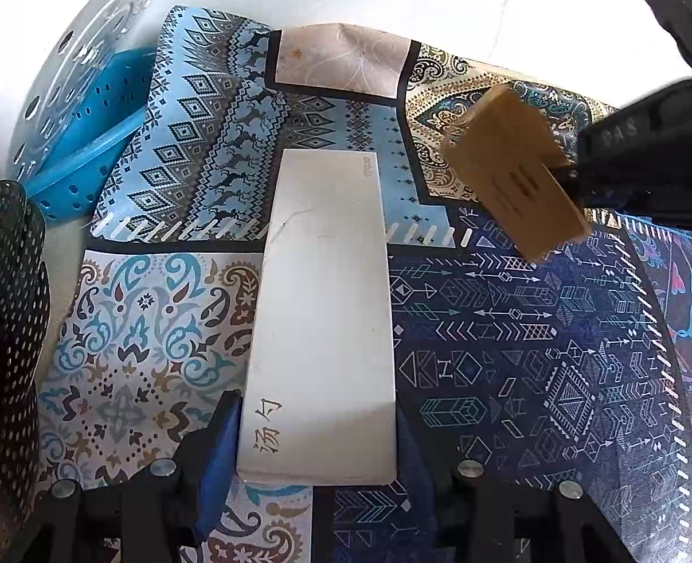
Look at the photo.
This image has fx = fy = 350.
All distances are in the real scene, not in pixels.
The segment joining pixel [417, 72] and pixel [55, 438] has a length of 0.301 m.
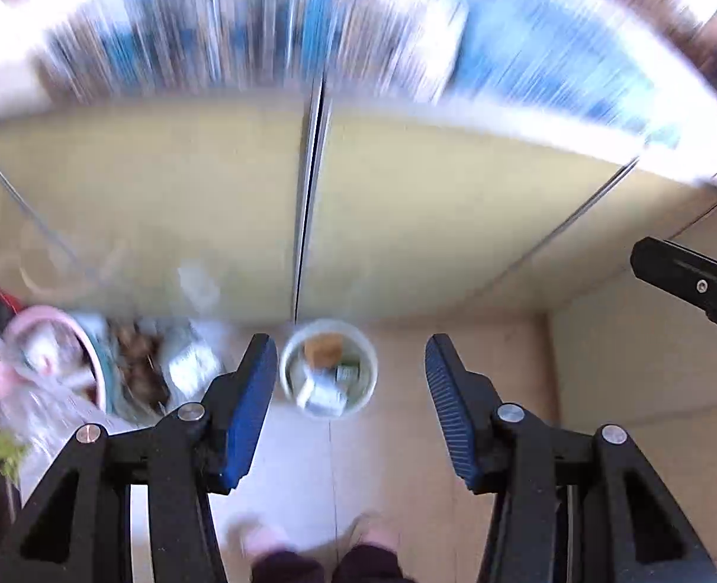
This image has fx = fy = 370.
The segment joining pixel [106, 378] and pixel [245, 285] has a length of 0.406 m.
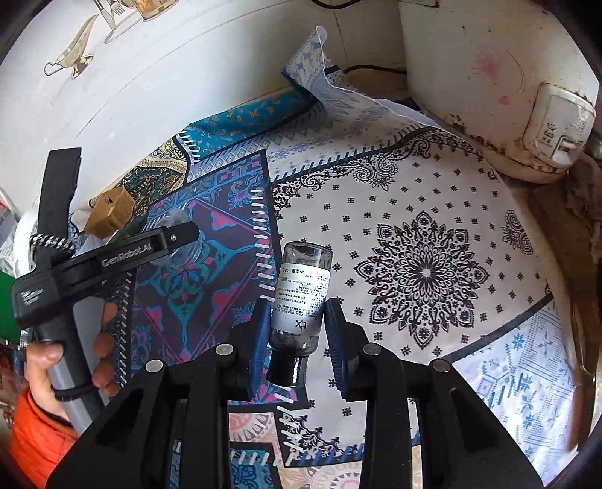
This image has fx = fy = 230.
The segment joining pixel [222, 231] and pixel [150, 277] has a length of 0.111 m.
